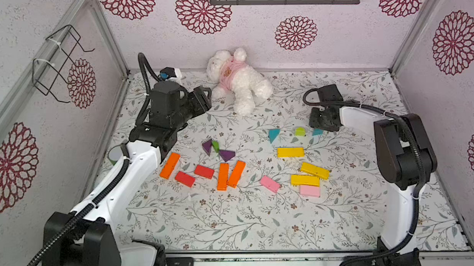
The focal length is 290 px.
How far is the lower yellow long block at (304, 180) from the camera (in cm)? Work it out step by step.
Edges: (290, 179), (319, 181)
True size ≈ 9.3 cm
Size in pixels = √((319 − 290)² + (181 − 179)²) = 29 px
Distance from the camera = focal length × true size ÷ size in pixels = 290 × 9.3 ÷ 29 = 93.0 cm
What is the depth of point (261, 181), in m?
0.92
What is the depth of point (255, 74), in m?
1.09
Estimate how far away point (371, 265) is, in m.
0.76
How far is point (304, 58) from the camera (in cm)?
124.8
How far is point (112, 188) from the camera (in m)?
0.47
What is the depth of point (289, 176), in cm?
93.9
